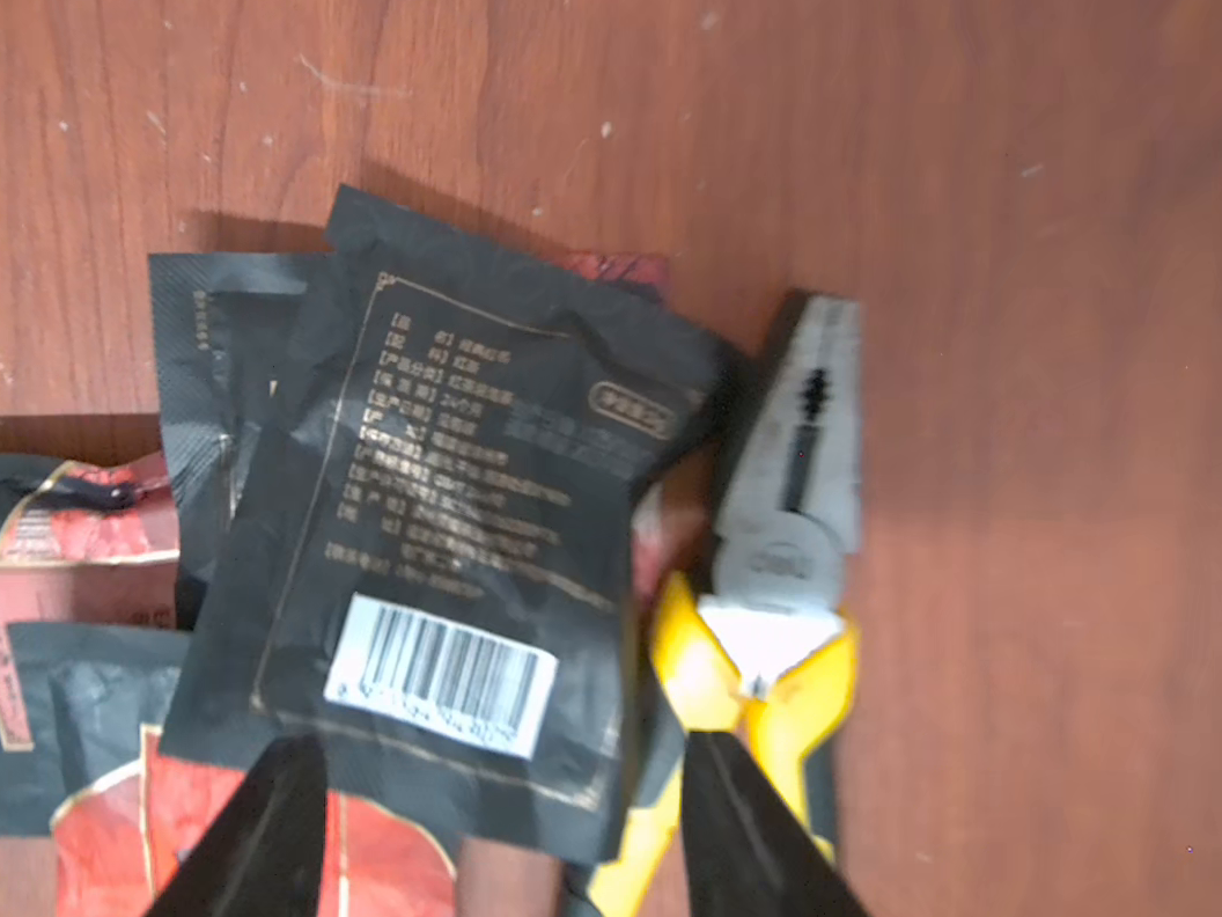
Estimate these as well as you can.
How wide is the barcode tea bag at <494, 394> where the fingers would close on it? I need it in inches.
Something like 2.6 inches.

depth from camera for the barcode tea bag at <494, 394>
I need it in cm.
12.8 centimetres or so.

